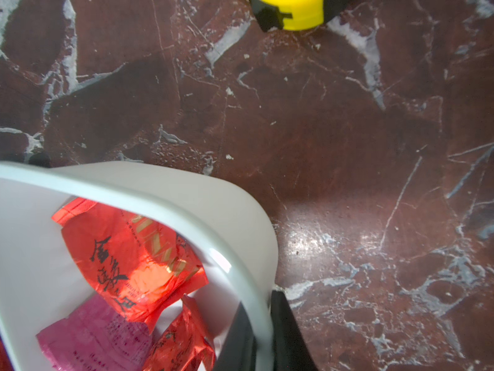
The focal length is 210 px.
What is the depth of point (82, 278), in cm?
15.6
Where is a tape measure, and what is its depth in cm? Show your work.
Location: (284, 14)
Edges: (255, 15), (335, 15)
Apparent size = 335 − 255 = 80 px
Real size ≈ 4.0 cm
Distance = focal length × real size ÷ apparent size = 210 × 4.0 ÷ 80 = 10.5 cm
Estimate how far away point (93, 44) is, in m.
0.148
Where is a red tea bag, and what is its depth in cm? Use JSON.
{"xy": [182, 349], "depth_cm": 14.0}
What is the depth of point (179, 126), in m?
0.148
